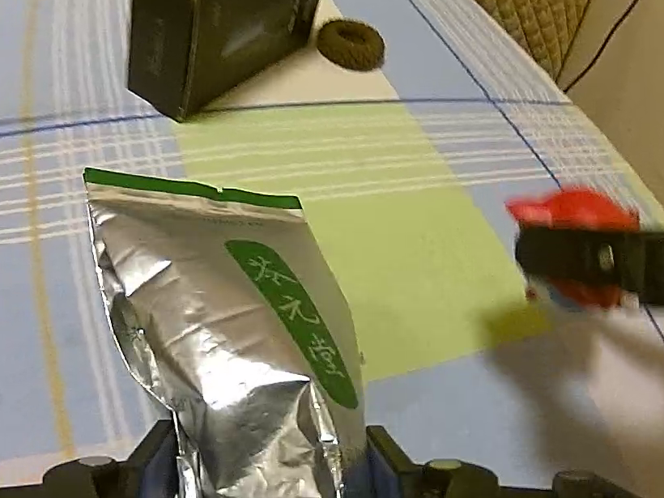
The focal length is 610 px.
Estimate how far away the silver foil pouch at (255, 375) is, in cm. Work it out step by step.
Actual span ≈ 5.2 cm
Edge pixels: (157, 399), (357, 352)
Span in the image = √((357 − 157)² + (399 − 352)²) = 205 px
Depth = focal length × actual span / span in the image = 610 × 5.2 / 205 = 15.5 cm
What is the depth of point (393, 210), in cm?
30.0
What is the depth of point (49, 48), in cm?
33.3
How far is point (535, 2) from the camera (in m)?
0.805
